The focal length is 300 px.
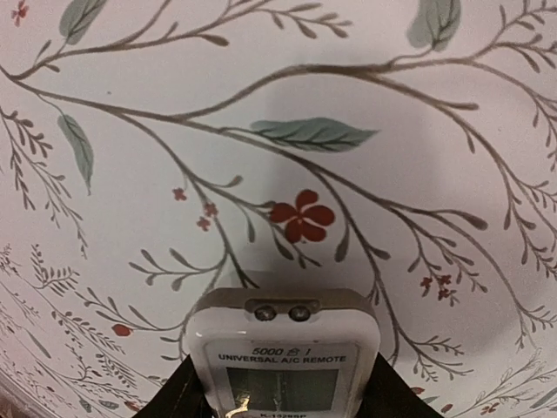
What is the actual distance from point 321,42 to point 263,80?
17mm

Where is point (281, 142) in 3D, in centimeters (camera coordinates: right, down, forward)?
(0.0, -1.6, 7.1)

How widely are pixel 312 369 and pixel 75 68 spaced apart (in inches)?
4.31

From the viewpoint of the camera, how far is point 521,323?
8.4cm

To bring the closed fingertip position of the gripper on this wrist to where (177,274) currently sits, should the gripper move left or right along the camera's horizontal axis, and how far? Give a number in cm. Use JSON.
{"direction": "left", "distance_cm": 3.4}

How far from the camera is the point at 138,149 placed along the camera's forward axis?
0.250 ft

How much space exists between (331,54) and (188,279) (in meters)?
0.077

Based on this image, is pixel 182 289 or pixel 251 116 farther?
pixel 182 289

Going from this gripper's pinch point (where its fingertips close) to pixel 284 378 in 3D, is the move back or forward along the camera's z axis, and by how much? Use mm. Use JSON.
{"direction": "back", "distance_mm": 24}

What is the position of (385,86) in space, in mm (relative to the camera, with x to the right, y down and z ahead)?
(25, -28, 63)

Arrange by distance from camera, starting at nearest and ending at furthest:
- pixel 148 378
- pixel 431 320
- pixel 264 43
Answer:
pixel 264 43
pixel 431 320
pixel 148 378

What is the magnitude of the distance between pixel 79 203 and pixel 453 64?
0.119 m

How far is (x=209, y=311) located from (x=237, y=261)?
2.1 cm

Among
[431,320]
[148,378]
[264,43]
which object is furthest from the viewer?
[148,378]

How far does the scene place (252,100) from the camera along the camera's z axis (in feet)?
0.224

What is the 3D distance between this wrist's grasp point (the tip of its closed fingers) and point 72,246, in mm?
89

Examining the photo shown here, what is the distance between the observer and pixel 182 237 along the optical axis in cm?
8.5

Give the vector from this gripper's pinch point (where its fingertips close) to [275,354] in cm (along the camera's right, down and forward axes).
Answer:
(-0.2, -1.7, -2.7)

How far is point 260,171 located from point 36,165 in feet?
0.279

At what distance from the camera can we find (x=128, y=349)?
11.3cm

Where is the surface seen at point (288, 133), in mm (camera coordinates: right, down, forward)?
(2, -18, 70)

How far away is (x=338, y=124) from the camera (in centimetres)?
6.8

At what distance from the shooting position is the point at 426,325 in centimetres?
8.7

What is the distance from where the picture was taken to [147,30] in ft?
0.208

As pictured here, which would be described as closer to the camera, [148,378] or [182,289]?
[182,289]

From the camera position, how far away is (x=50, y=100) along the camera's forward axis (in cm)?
7.3
